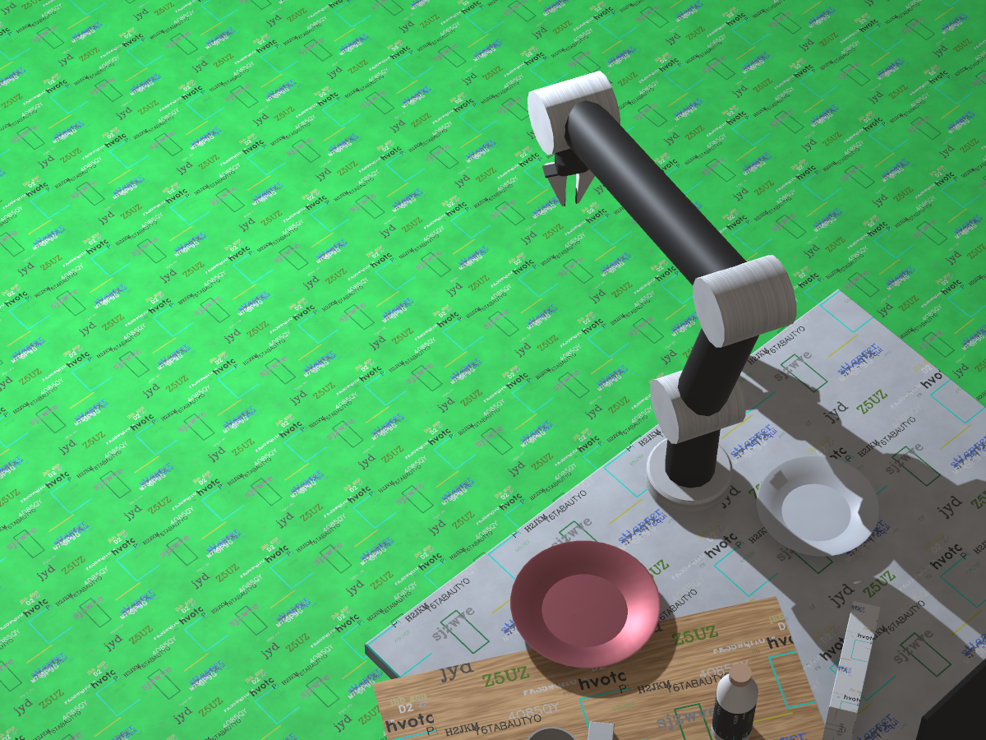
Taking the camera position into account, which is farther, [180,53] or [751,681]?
[180,53]

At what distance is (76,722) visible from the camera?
493.8cm

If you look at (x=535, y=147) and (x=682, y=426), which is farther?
(x=535, y=147)

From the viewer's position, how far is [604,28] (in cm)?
595.6

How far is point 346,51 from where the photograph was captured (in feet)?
19.375

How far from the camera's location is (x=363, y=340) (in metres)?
5.450

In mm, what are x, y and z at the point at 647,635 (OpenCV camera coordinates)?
(218, 376, 4037)

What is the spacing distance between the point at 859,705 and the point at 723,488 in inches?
17.15

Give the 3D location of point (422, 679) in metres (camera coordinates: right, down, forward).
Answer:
(-0.099, 0.435, 4.014)

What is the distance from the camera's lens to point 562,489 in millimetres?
5249

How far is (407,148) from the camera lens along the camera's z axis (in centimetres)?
574.7

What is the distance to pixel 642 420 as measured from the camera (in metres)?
5.347

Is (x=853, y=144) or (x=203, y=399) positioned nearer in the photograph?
(x=203, y=399)

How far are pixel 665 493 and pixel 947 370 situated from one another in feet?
4.629

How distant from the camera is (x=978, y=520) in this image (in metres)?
4.193

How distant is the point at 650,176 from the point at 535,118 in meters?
0.276

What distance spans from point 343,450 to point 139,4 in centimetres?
123.0

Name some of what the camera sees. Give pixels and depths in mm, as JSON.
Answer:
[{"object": "box", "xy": [851, 672], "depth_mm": 3918}, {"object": "plate", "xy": [817, 506], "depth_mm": 4198}]
